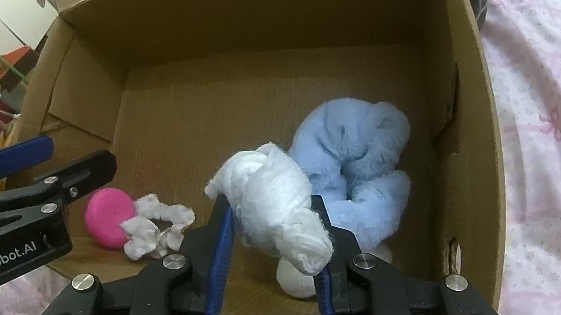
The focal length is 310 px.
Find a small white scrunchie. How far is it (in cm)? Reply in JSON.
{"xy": [267, 190], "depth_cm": 10.2}
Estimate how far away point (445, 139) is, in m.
0.147
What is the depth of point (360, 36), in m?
0.205
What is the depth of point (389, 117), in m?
0.162
